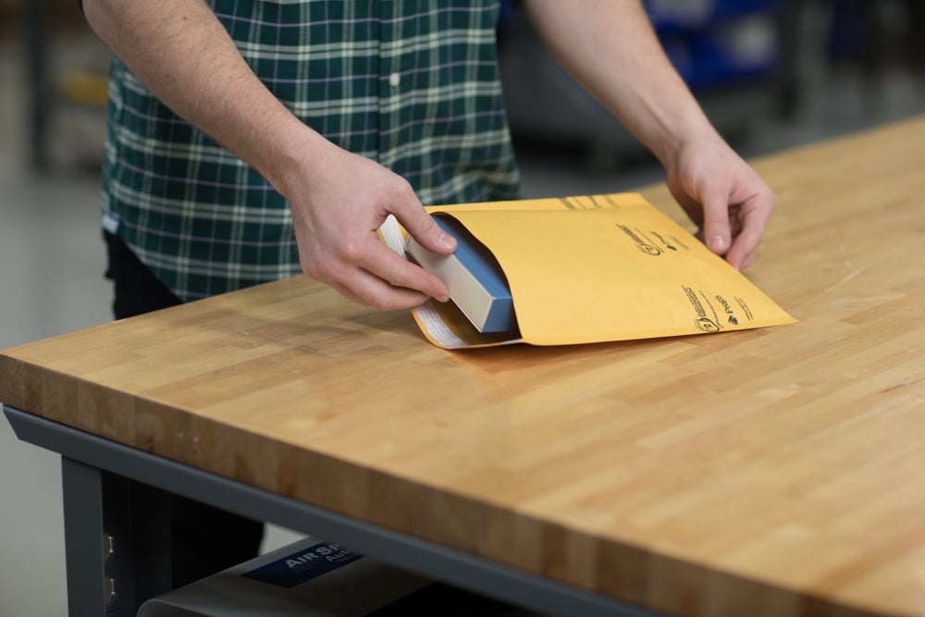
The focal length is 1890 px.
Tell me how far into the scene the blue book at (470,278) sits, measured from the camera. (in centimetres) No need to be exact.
About 151 centimetres from the camera.
